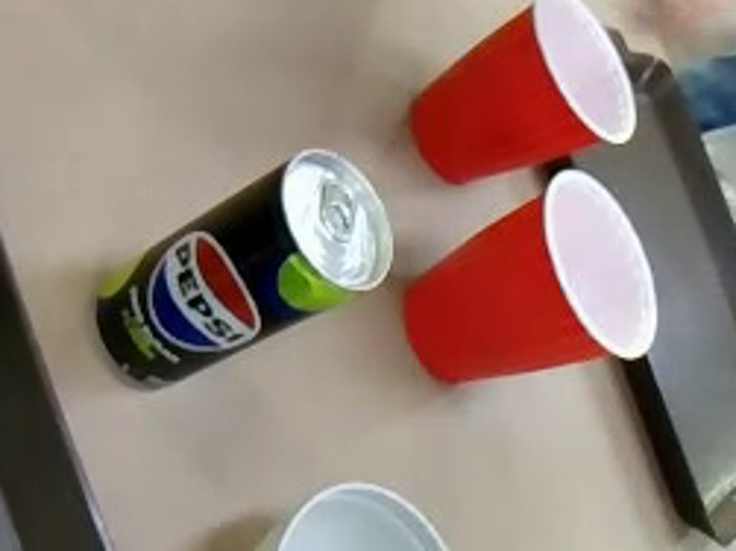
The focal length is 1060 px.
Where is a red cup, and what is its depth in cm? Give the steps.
Position in the image: (541, 92)
Opposite edges: (477, 48), (565, 154)
Apparent span = √((565 − 477)² + (154 − 48)²) = 138 px
Real span ≈ 7.9 cm
Distance from the camera = focal length × real span ÷ apparent span = 1060 × 7.9 ÷ 138 = 60.7 cm
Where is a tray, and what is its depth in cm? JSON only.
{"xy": [716, 400], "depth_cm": 87.4}
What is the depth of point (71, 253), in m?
0.408
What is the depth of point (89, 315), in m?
0.402
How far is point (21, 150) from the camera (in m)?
0.395
